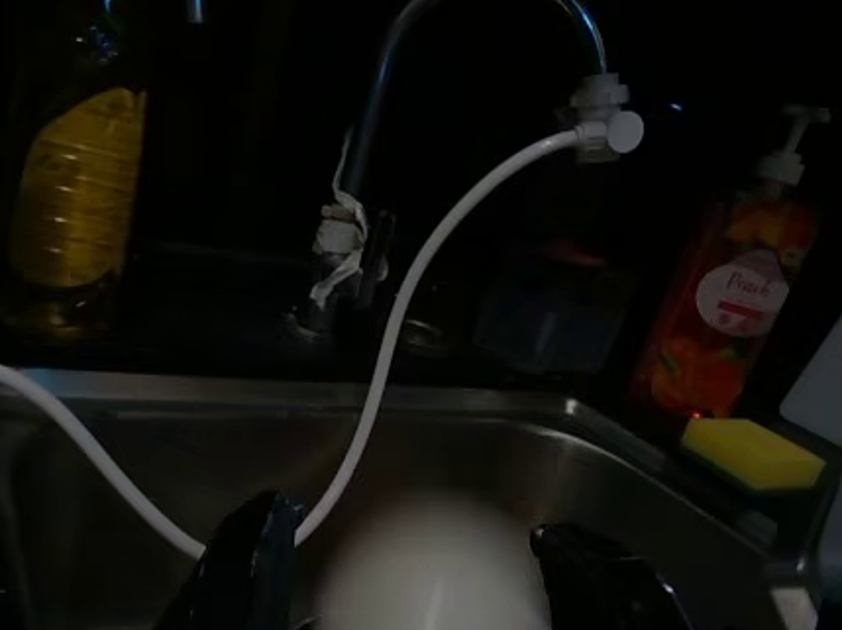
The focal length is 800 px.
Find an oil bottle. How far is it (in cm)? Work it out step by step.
Location: (77, 110)
Edges: (16, 135), (142, 144)
Apparent size = √((142 − 16)² + (144 − 135)²) = 126 px
Actual size ≈ 7.4 cm
Depth = focal length × actual size / apparent size = 800 × 7.4 / 126 = 47.0 cm
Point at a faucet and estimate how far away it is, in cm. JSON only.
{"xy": [344, 228], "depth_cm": 58.3}
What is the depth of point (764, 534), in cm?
59.4
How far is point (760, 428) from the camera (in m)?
0.63
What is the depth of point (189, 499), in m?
0.56
